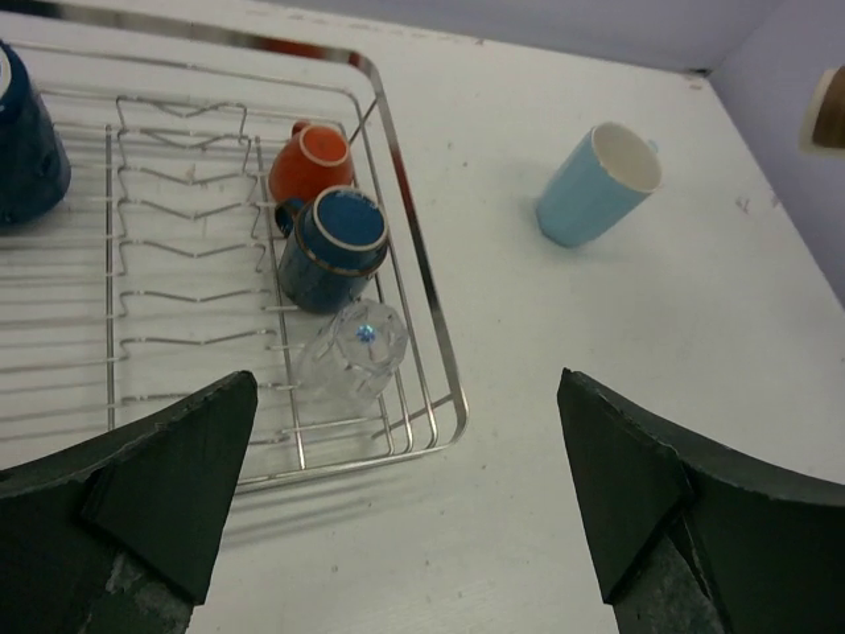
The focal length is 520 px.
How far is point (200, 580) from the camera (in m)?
0.113
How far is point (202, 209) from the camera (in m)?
0.411
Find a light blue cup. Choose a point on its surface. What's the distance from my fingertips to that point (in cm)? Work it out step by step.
Where the fingertips would meet: pixel (402, 406), depth: about 14.8 cm
Light blue cup: pixel (573, 208), depth: about 49.5 cm
Ahead = object depth - fingertip depth = 49.5 - 14.8 = 34.7 cm
Right of the fingertips: about 14.6 cm
Down from the fingertips: about -13.3 cm
Total distance = sqrt(ahead^2 + right^2 + down^2) = sqrt(34.7^2 + 14.6^2 + (-13.3)^2) = 39.9 cm
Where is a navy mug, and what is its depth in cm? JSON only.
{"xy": [336, 250], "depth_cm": 31.9}
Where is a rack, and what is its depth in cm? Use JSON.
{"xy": [139, 293], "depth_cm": 36.5}
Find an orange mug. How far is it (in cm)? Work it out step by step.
Location: (314, 161)
Edge pixels: (274, 160), (352, 163)
Span in the image = sqrt((352 - 274)^2 + (163 - 160)^2) = 78 px
Actual span: about 6.0 cm
Depth = focal length * actual span / span in the image = 520 * 6.0 / 78 = 40.0 cm
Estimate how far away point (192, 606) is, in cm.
10.9
